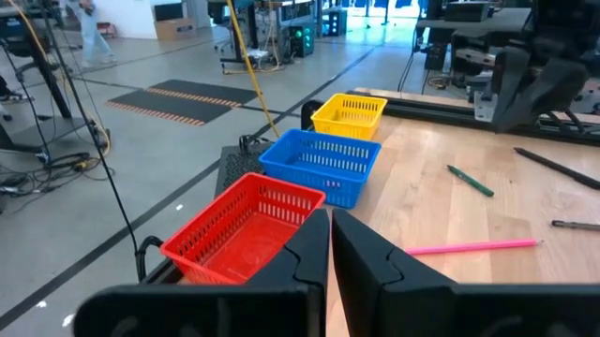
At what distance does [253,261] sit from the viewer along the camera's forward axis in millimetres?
340

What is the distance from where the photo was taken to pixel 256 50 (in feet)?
15.60

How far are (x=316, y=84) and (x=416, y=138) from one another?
3.28 metres

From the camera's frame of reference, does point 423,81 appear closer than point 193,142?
No

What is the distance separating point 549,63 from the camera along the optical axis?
0.901 feet

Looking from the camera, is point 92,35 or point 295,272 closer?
point 295,272

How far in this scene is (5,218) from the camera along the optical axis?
67.56 inches

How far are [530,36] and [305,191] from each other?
27.8cm

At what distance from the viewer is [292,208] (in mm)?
379

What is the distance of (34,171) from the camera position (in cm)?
210.0

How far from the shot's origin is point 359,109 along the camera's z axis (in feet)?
2.12

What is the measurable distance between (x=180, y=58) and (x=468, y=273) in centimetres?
548.5

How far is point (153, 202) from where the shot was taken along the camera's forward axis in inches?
71.55

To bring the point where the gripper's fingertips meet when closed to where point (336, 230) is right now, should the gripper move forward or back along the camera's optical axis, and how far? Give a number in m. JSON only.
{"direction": "back", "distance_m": 0.021}

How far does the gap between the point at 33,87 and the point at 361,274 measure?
15.605ft

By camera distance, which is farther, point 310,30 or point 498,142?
point 310,30

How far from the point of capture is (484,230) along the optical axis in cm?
37.7

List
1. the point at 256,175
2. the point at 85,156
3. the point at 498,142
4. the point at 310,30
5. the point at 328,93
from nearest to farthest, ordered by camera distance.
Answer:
1. the point at 256,175
2. the point at 498,142
3. the point at 85,156
4. the point at 328,93
5. the point at 310,30

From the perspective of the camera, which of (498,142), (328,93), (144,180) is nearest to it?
(498,142)

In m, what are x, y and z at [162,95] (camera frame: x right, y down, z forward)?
(-1.600, -0.869, 3.457)

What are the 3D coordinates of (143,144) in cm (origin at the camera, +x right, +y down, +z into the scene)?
(-129.7, -22.2, 247.1)

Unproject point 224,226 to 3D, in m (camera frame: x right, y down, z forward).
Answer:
(-0.092, 0.064, 0.357)

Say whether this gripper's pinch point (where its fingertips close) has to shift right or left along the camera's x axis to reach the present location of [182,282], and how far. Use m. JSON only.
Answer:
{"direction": "left", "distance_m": 0.137}

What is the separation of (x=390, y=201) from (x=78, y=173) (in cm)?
239.1

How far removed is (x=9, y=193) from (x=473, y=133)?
8.368 feet

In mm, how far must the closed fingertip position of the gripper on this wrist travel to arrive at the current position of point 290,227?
280

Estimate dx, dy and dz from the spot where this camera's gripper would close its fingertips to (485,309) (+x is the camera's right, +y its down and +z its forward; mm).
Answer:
(11, -3, -74)
